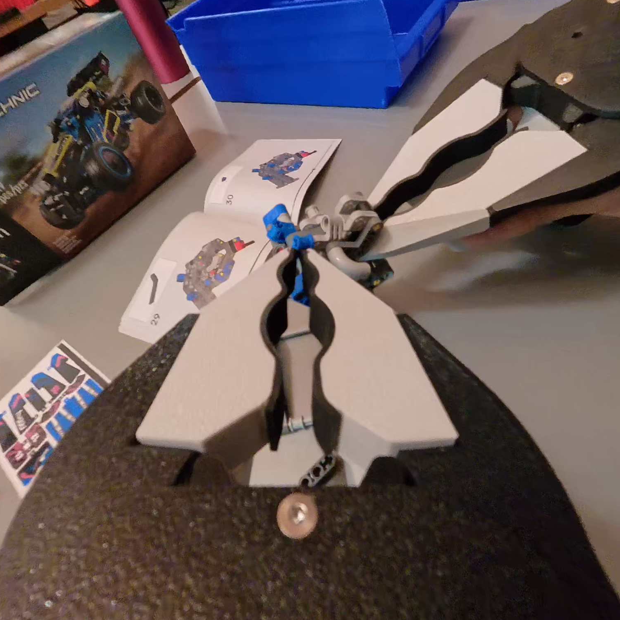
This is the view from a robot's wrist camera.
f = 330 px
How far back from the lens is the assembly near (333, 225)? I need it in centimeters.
15.7

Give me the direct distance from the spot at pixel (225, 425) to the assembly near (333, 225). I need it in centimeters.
11.3

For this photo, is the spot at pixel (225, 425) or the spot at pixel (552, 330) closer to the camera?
spot at pixel (225, 425)

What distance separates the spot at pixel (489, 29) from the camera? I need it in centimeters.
42.1

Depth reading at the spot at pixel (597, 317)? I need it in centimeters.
19.6

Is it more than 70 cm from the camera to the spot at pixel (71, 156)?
Nope.

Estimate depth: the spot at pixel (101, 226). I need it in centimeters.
33.7

